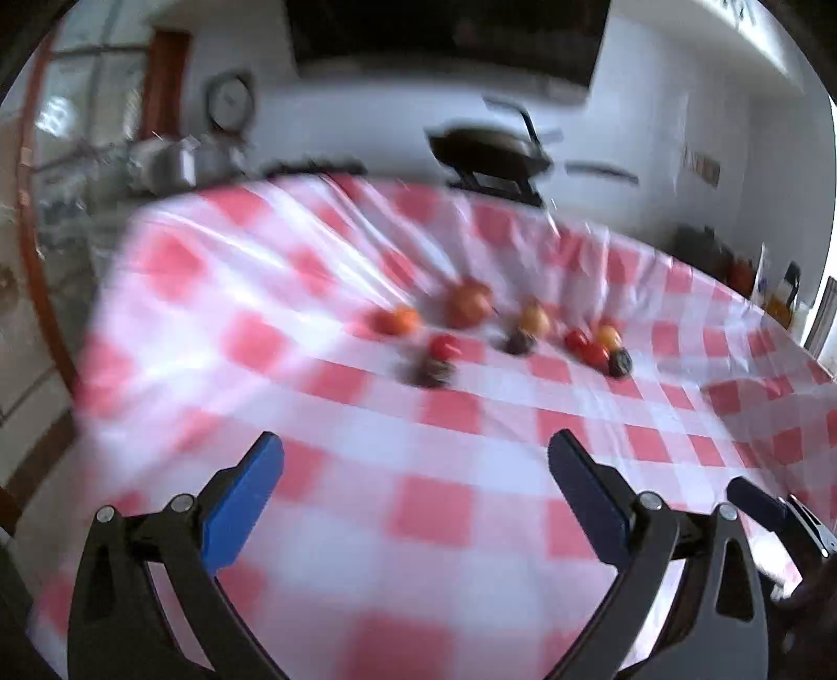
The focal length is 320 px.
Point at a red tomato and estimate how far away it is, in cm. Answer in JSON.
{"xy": [443, 348], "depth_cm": 34.1}
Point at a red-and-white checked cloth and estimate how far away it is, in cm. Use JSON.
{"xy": [417, 541], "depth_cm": 18.3}
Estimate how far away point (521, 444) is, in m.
0.268
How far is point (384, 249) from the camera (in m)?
0.433
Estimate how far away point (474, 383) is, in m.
0.337
